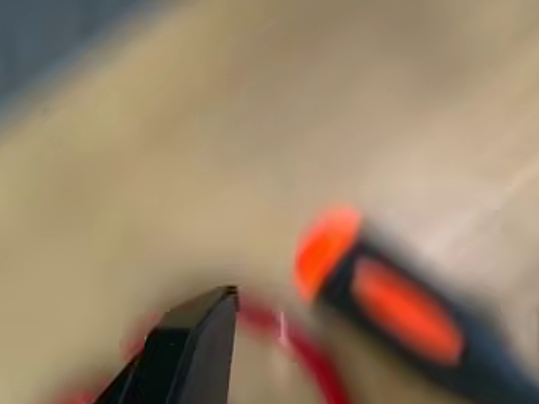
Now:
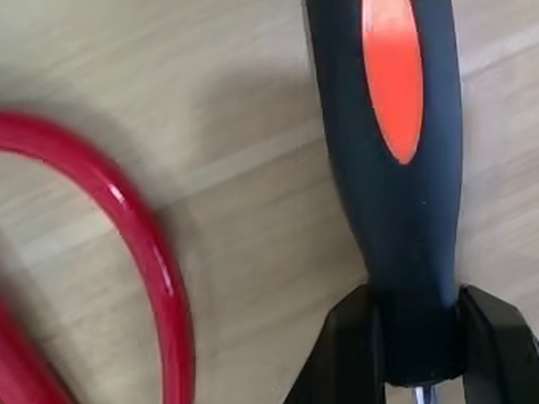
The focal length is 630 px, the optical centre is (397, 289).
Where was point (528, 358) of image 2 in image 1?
on the gripper
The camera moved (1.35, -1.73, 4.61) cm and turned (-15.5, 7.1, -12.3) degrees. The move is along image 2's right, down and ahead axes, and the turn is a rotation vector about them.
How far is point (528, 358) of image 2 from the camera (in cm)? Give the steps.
Match in image 1: it moves with the camera, so can't triangulate
Estimated depth: about 10.2 cm
